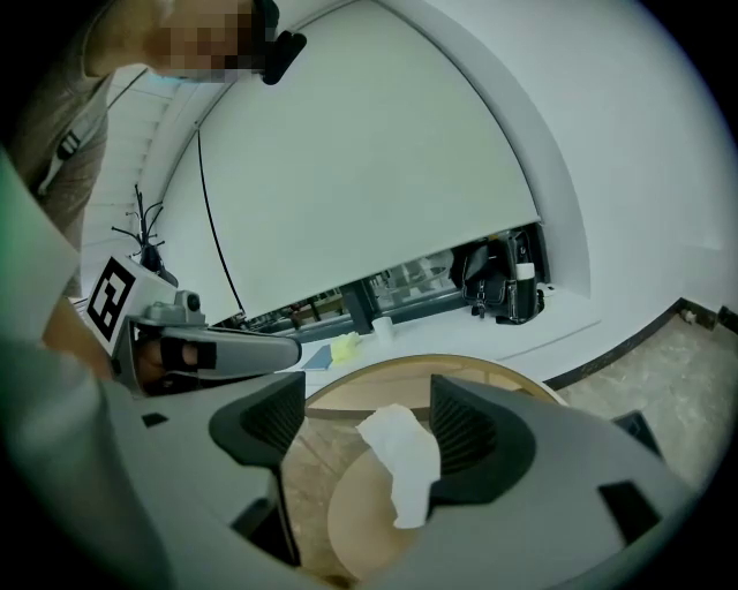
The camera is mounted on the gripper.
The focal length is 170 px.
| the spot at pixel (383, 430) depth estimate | 253 millimeters |
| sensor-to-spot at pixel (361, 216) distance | 675 millimeters |
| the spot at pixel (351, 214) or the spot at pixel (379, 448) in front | The spot at pixel (379, 448) |
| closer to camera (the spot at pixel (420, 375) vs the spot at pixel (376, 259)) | The spot at pixel (420, 375) |
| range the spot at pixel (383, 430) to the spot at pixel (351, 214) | 714 millimeters |
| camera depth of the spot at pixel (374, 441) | 238 millimeters |
